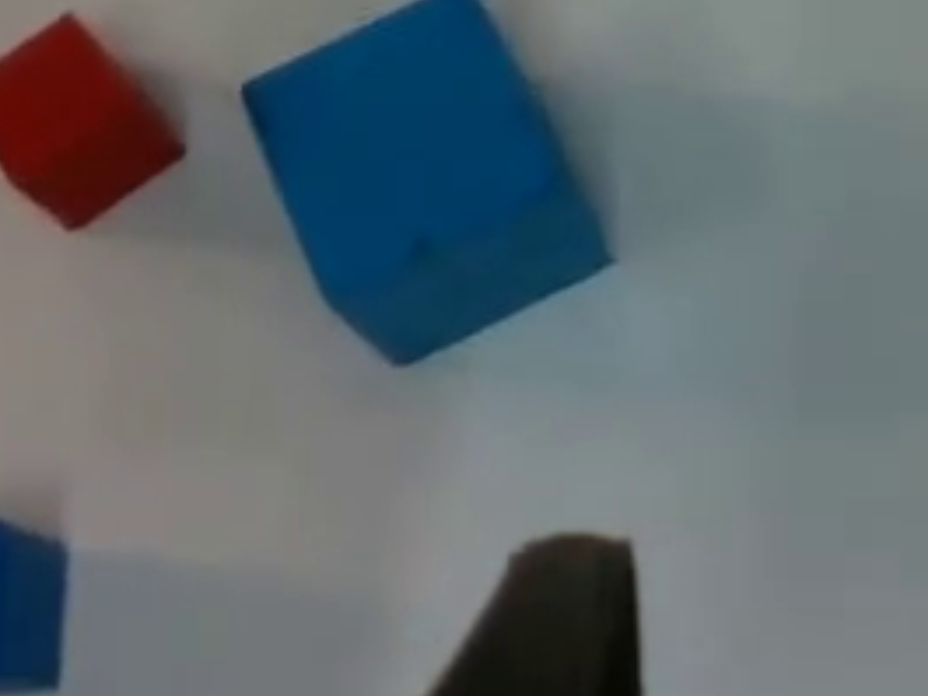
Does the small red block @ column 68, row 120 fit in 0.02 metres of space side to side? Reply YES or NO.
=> NO
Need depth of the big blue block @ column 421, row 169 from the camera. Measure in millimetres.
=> about 399 millimetres
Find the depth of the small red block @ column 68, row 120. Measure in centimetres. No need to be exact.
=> about 44 centimetres
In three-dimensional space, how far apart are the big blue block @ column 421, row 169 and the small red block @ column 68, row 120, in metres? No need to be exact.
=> about 0.09 metres
